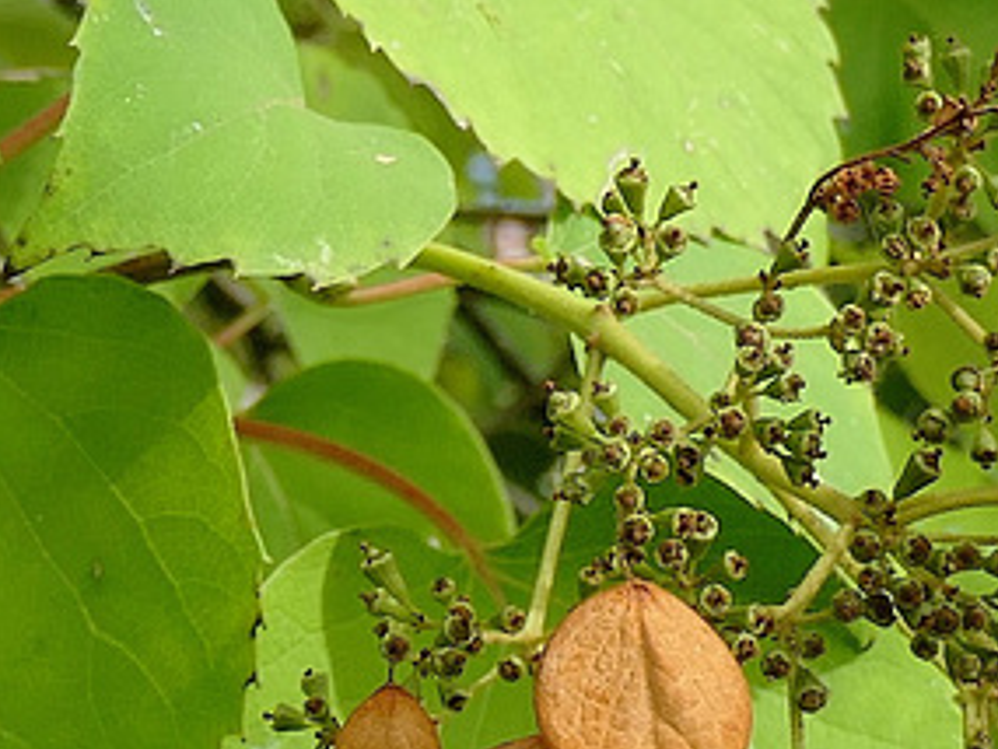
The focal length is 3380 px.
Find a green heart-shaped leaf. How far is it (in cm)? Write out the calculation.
Location: (222, 131)
Opposite edges: (82, 33), (404, 260)
Size in pixels = √((404 - 82)² + (260 - 33)²) = 394 px
True size ≈ 4.5 cm
Depth = focal length × true size / size in pixels = 3380 × 4.5 / 394 = 38.6 cm
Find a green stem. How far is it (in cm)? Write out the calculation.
Location: (639, 369)
Opposite edges: (425, 246), (849, 519)
Size in pixels = √((849 - 425)² + (519 - 246)²) = 504 px
True size ≈ 5.9 cm
Depth = focal length × true size / size in pixels = 3380 × 5.9 / 504 = 39.6 cm
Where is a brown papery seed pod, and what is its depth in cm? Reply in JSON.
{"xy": [646, 719], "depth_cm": 33.7}
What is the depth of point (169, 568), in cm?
41.9
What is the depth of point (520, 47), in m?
0.433
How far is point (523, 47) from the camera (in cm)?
43.3
